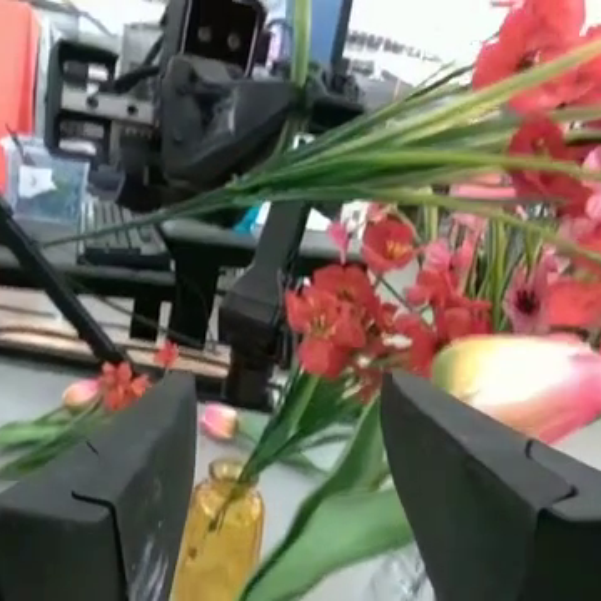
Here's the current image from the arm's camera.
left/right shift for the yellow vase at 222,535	2 cm left
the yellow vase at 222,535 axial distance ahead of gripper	19 cm
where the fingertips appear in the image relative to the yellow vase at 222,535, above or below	above
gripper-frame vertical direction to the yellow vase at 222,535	down
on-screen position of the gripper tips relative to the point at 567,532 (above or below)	above
